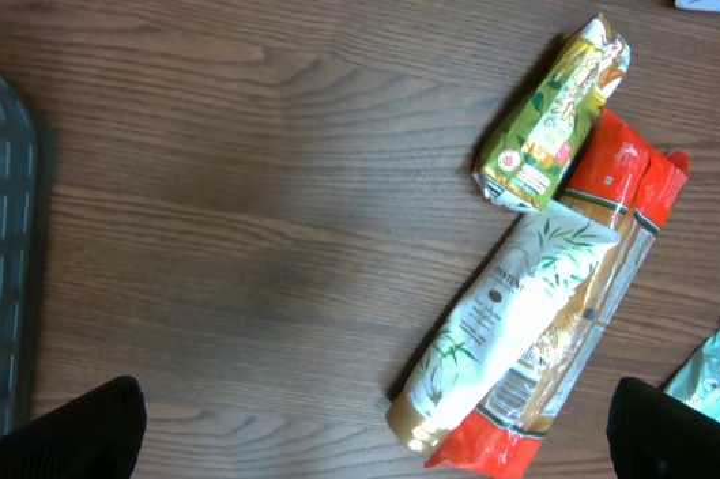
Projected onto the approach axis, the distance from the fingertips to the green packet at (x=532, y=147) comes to 230 millimeters.
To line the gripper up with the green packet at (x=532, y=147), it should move 112 millimeters right and 0 millimeters up.
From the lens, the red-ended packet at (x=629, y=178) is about 309 millimeters away.
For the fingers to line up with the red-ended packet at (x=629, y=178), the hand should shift 183 millimeters right.
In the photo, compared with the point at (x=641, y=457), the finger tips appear higher.
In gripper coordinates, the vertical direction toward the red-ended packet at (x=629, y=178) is down.
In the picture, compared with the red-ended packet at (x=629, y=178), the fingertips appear lower.
